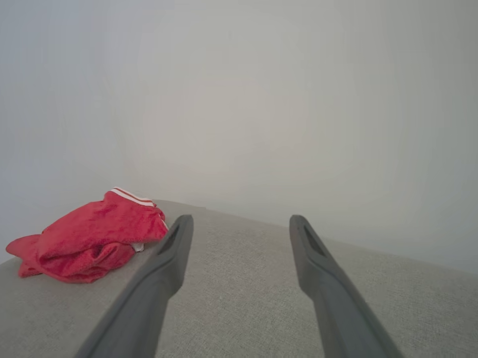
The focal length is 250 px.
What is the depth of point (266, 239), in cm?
37.5
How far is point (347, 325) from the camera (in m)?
0.062
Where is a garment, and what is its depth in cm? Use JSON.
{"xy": [81, 247], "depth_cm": 32.4}
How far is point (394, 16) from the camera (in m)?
0.354
